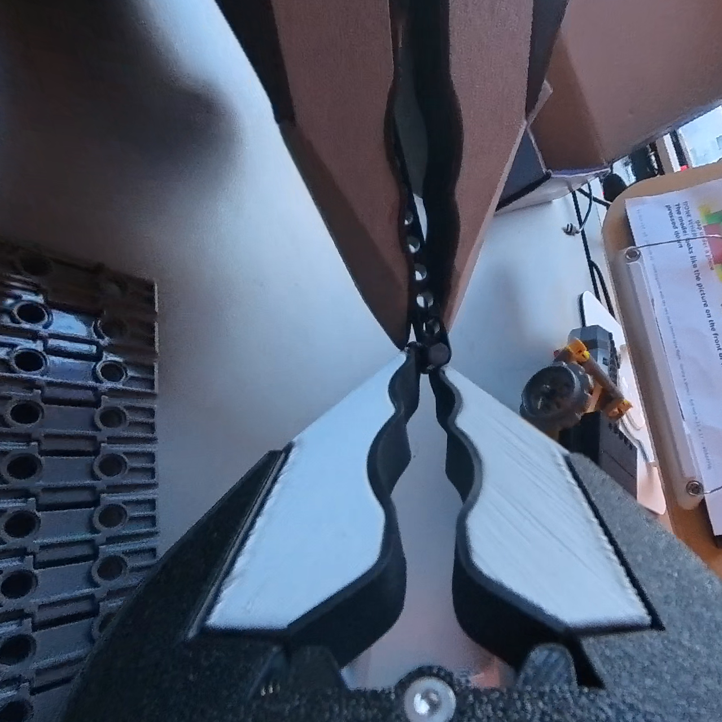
Could you figure out which of the cardboard box at pixel (682, 17) and the small black pin at pixel (434, 354) is farther away? -> the cardboard box
Can you tell if the spot at pixel (15, 573) is closer to the camera than the beam at pixel (421, 275)? -> yes
Could you estimate how far the spot at pixel (572, 472) is from the camera? I need it in cm. -> 8.4 centimetres
